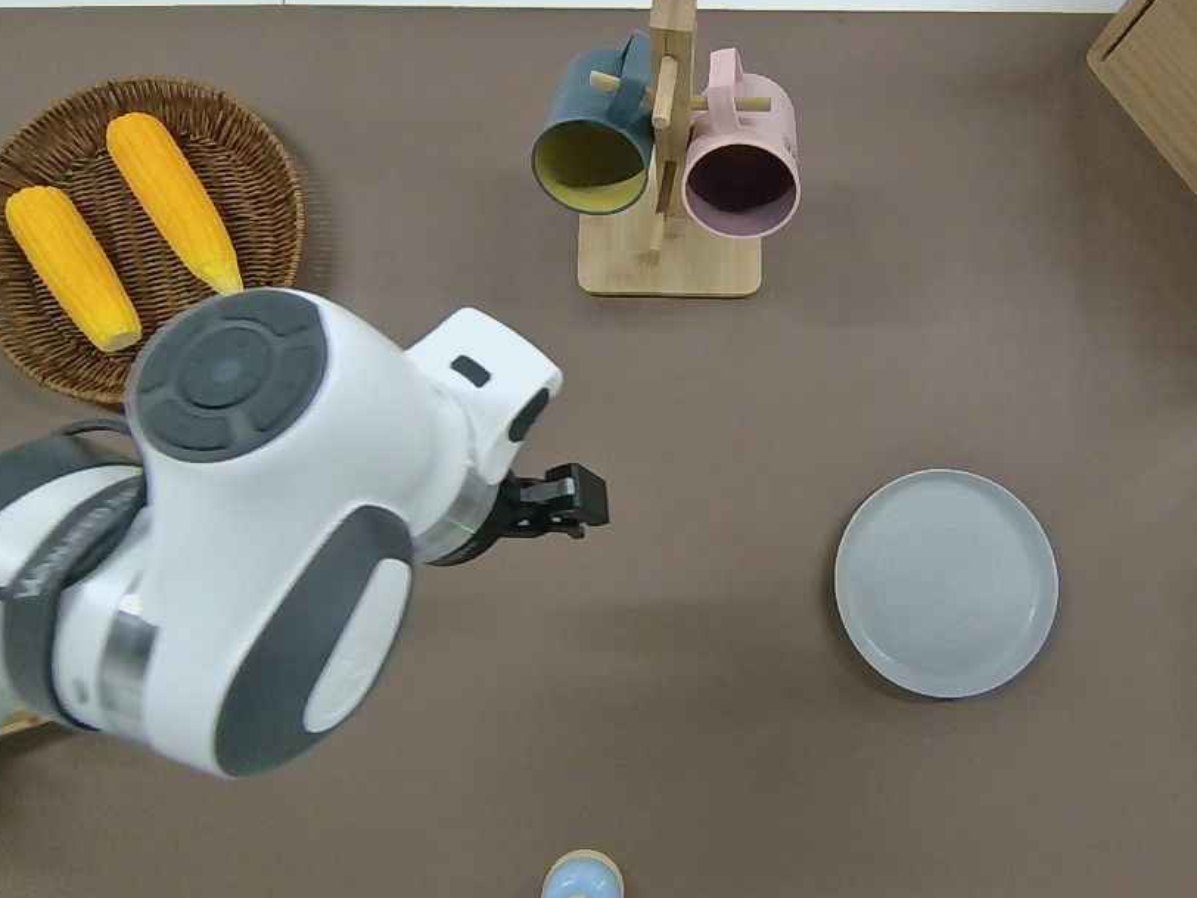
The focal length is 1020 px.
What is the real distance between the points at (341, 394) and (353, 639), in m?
0.10
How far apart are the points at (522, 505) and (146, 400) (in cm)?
25.2
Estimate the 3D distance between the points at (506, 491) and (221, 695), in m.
0.21
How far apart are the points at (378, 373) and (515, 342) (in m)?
0.13
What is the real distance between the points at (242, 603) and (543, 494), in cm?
23.6
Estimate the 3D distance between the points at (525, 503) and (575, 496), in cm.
2.9
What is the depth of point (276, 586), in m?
0.36
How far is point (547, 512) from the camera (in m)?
0.61
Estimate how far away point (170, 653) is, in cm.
35.0
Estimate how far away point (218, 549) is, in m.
0.35
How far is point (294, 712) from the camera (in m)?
0.36
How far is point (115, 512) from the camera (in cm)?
37.9
